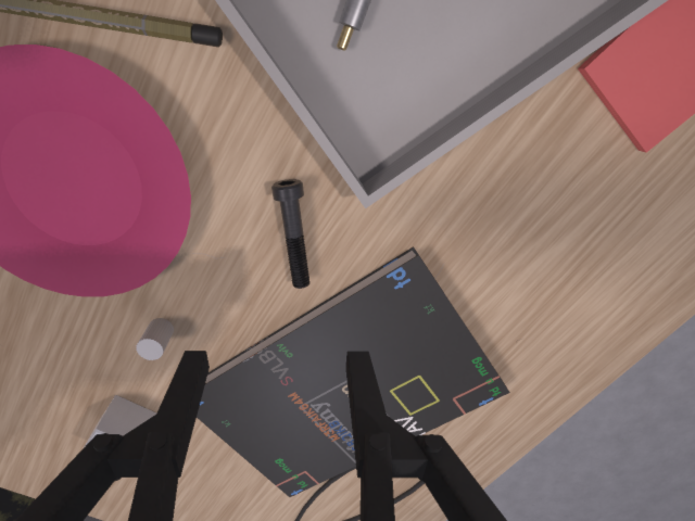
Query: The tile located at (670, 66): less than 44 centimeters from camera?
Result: Yes.
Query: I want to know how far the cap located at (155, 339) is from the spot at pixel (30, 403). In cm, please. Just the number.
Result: 14.6
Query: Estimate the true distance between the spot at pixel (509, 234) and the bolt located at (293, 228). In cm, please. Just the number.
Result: 14.0
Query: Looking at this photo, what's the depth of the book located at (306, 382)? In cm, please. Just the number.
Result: 29.3
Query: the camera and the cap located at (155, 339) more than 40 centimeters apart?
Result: No.
